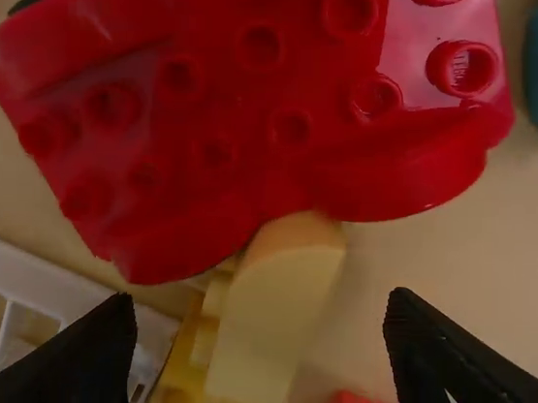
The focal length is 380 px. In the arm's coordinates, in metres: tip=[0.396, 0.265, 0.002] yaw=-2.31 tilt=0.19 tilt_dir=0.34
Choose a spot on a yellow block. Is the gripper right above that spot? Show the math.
Yellow block: pixel (270, 325)
Spot straight below the gripper: (261, 311)
Error right in the image ≈ 0.004 m
Error up in the image ≈ 0.005 m, after correcting for the viewing angle (in raw pixels, the point is below the landing spot)
Image right, in the arm's axes = (cos(yaw), sin(yaw)) = (cos(-2.31), sin(-2.31)) = (-0.674, -0.739)
Image up, in the arm's axes = (-sin(yaw), cos(yaw)) = (0.739, -0.674)
Move = error right × image right + error up × image up = 0.004 × (-0.674, -0.739) + 0.005 × (0.739, -0.674) = (0.001, -0.006) m
New position = tip + move = (0.396, 0.265) + (0.001, -0.006) = (0.397, 0.259) m
Distance to move = √(0.001² + (-0.006)²) = 0.006 m
Lined up (within 0.02 m)? 0.006 < 0.02, so yes
